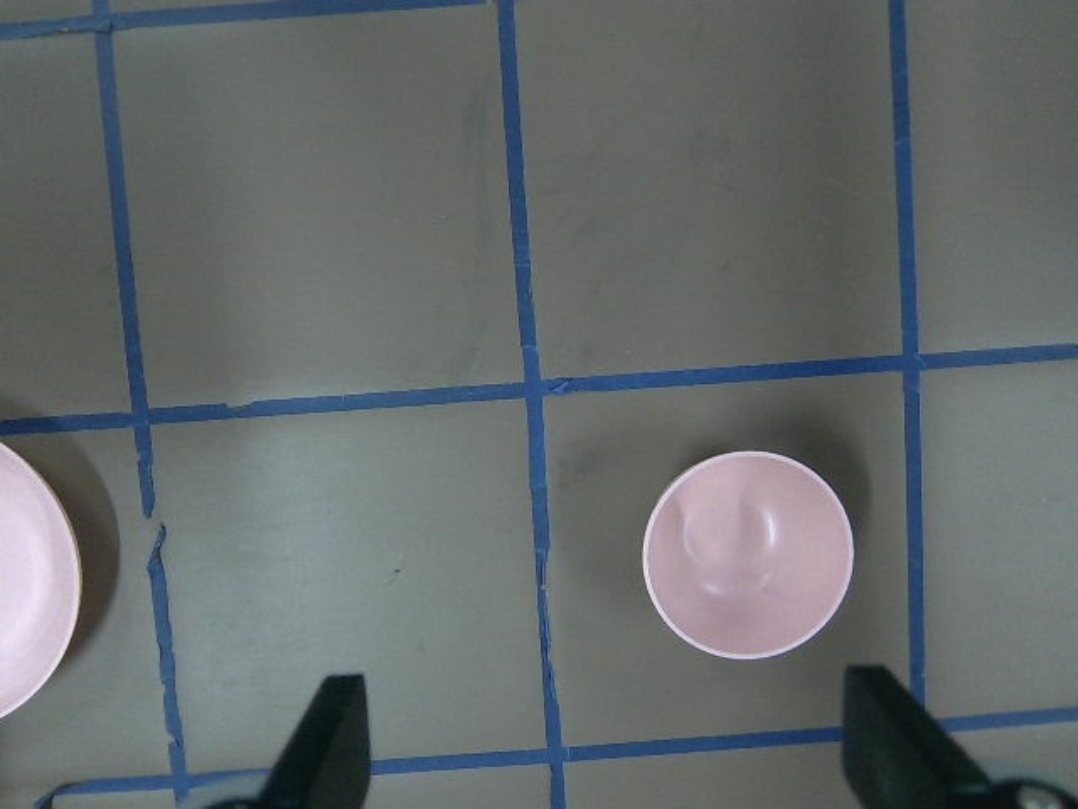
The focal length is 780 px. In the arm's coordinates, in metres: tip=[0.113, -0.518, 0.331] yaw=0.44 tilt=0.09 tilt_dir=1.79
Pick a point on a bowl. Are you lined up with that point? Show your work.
Bowl: pixel (750, 535)
Spot straight below the gripper: (556, 490)
Offset right in the picture ≈ 0.119 m
Offset up in the picture ≈ -0.029 m
Picture right, in the arm's axes = (cos(yaw), sin(yaw)) = (cos(0.44), sin(0.44)) = (0.905, 0.426)
Picture up, in the arm's axes = (-sin(yaw), cos(yaw)) = (-0.426, 0.905)
Move = offset right * picture right + offset up * picture up = 0.119 * (0.905, 0.426) + (-0.029) * (-0.426, 0.905) = (0.120, 0.024) m
Target = tip + move = (0.113, -0.518) + (0.120, 0.024) = (0.233, -0.494) m
Distance to move = sqrt(0.120^2 + 0.024^2) = 0.122 m
Lined up (within 0.02 m)? 0.122 >= 0.02, so no
